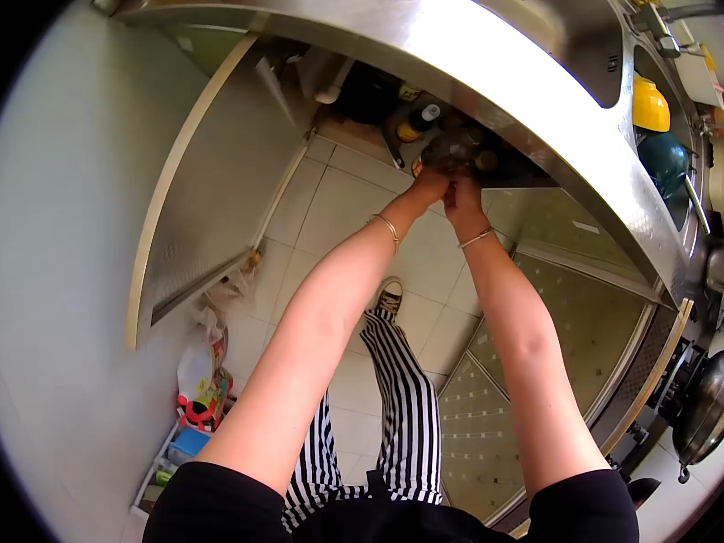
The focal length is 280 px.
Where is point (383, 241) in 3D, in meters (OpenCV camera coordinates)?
(0.026, -0.036, 0.334)

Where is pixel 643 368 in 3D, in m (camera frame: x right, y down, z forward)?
(0.766, 0.268, 0.425)

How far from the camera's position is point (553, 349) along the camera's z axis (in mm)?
253

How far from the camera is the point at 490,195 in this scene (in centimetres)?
90.6

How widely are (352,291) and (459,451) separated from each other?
0.82 metres

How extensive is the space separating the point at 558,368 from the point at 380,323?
25.58 inches

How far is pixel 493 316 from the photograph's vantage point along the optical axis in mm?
325

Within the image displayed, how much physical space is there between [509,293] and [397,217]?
17.4 centimetres

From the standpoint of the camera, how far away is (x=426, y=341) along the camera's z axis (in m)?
1.02

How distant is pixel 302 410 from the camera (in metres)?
0.19

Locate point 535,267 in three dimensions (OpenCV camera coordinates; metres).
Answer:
(0.549, -0.016, 0.763)

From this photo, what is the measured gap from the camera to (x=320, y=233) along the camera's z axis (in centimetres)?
92.4

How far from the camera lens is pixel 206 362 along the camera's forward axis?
0.76 meters

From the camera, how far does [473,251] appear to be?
1.229 ft

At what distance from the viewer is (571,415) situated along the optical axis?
178 mm

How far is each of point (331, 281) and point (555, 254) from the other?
755mm
